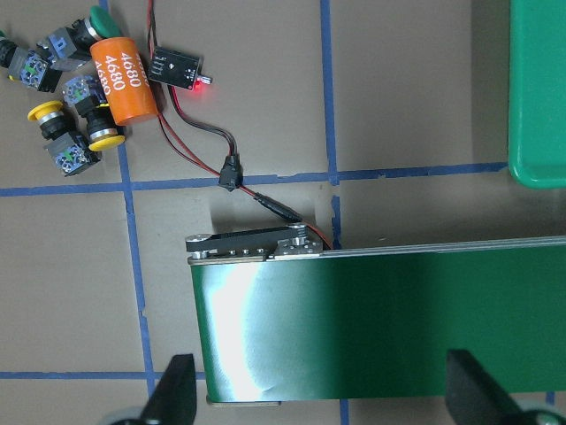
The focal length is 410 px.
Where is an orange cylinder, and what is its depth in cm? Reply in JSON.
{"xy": [117, 59], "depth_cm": 42.1}
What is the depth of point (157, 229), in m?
0.48
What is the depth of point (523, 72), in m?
0.41
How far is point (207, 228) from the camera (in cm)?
47.9
